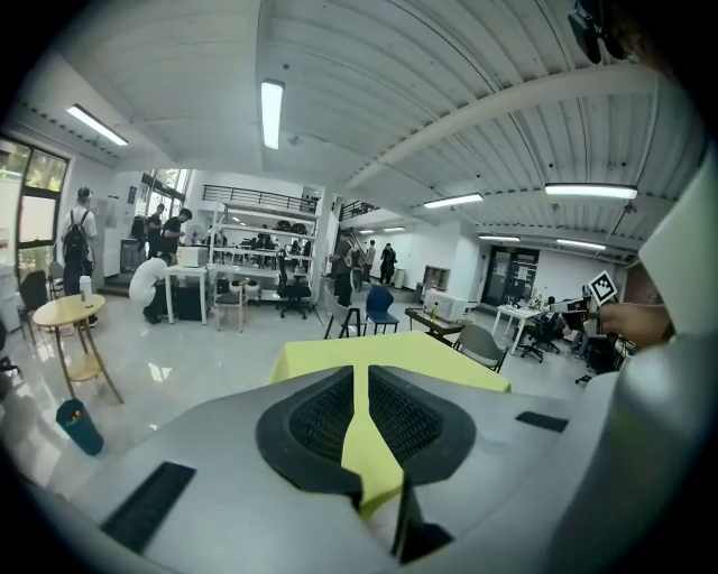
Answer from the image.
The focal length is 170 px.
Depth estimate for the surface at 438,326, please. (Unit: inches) 72.9
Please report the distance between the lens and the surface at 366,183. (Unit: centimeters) 420.5
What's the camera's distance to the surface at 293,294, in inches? 135.0
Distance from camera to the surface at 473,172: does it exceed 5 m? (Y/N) N.
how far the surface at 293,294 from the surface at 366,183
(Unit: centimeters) 341.1
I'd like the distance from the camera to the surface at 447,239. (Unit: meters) 5.836
